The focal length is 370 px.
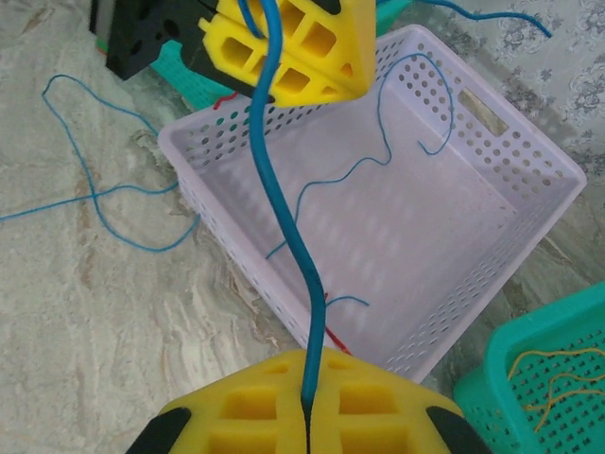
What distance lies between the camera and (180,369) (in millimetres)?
280

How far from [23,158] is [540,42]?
566mm

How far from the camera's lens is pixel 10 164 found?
0.319 meters

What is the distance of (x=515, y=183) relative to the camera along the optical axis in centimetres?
42.3

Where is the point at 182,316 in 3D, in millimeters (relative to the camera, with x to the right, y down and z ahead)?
(-98, 72, 298)

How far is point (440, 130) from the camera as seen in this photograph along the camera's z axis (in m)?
0.462

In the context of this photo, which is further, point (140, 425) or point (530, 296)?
point (530, 296)

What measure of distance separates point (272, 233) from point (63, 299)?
0.176m

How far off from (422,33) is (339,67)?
14.11 inches

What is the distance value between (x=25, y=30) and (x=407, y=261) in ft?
1.525

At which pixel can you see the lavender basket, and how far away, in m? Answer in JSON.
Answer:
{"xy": [529, 161], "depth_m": 0.399}

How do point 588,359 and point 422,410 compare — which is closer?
point 422,410

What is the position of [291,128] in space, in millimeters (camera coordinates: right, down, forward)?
(-13, -108, 400)

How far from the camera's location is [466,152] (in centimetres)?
45.1

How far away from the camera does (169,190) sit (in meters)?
0.344

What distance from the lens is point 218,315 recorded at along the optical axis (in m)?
0.305

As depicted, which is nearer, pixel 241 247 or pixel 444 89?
pixel 241 247

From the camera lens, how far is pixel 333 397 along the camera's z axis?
68mm
